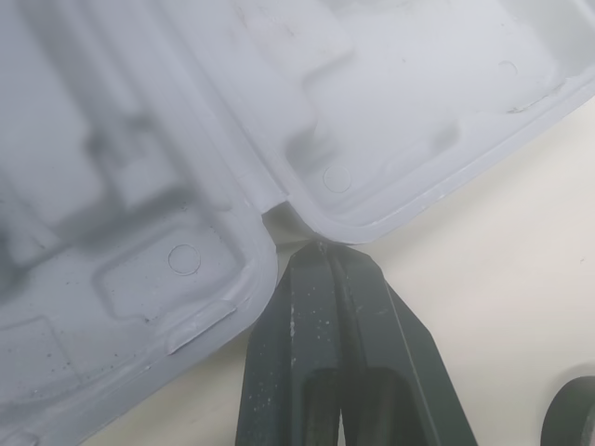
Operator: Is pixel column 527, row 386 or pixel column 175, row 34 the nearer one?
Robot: pixel column 175, row 34
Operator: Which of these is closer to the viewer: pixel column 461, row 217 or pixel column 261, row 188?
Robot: pixel column 261, row 188
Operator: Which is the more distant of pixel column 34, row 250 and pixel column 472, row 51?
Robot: pixel column 472, row 51
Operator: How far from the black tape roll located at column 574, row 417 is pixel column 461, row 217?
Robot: 64 mm
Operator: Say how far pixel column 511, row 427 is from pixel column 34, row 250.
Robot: 138 mm
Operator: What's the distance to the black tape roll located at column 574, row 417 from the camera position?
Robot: 102 mm
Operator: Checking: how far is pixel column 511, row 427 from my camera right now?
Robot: 106 mm
